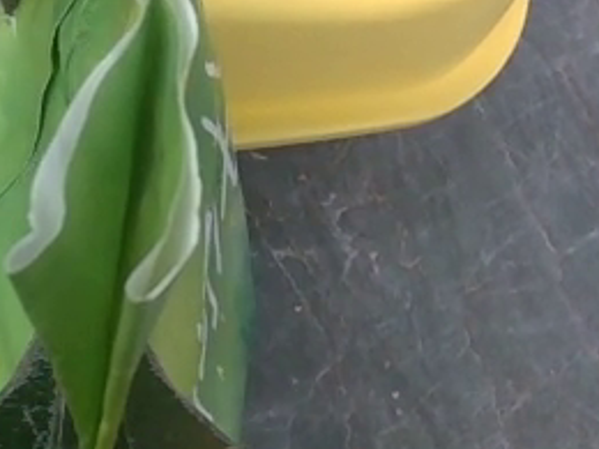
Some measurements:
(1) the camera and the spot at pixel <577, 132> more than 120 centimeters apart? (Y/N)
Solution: N
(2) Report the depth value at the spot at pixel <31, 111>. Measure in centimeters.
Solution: 17.3 centimeters
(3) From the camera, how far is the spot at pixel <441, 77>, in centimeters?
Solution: 37.4 centimeters
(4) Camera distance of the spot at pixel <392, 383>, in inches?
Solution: 17.5 inches
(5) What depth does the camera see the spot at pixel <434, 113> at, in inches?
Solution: 15.0 inches
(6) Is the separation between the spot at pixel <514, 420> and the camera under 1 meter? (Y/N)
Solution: Y
